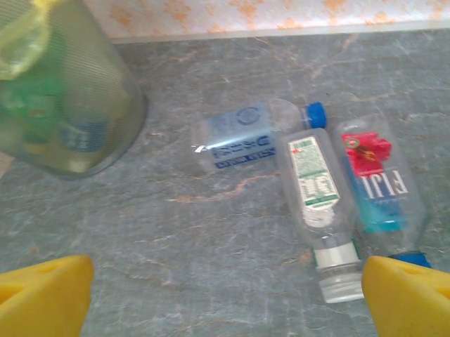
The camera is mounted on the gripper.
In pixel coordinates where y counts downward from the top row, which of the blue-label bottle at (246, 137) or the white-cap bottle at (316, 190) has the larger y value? the white-cap bottle
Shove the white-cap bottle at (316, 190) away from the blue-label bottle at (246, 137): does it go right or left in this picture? right
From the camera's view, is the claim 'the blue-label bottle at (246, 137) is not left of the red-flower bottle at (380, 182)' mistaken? yes
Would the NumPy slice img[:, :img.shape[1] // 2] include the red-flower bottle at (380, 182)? no
